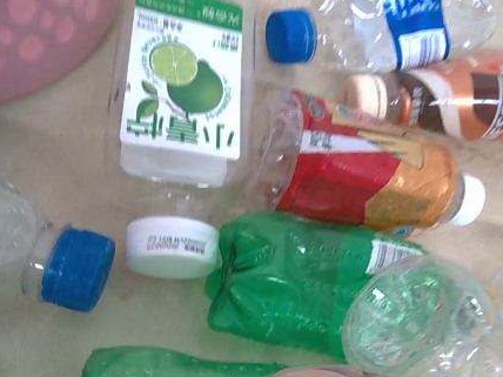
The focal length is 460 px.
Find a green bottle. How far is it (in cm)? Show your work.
Location: (288, 281)
Endpoints: (296, 346), (326, 223)
Span in the image = √((326 - 296)² + (346 - 223)²) = 127 px
Actual span ≈ 5.9 cm
Distance from the camera = focal length · actual span / span in the image = 460 · 5.9 / 127 = 21.4 cm
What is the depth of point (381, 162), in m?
0.220
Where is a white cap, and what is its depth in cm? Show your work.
Location: (170, 247)
Endpoints: (127, 247), (216, 247)
Span in the image = 216 - 127 = 89 px
Actual span ≈ 3.7 cm
Distance from the camera = focal length · actual span / span in the image = 460 · 3.7 / 89 = 19.1 cm
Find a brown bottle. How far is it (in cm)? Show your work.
Location: (490, 94)
Endpoints: (467, 57), (469, 138)
Span in the image = √((469 - 467)² + (138 - 57)²) = 81 px
Actual span ≈ 5.0 cm
Distance from the camera = focal length · actual span / span in the image = 460 · 5.0 / 81 = 28.4 cm
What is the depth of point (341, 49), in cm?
28.4
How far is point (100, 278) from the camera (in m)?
0.182
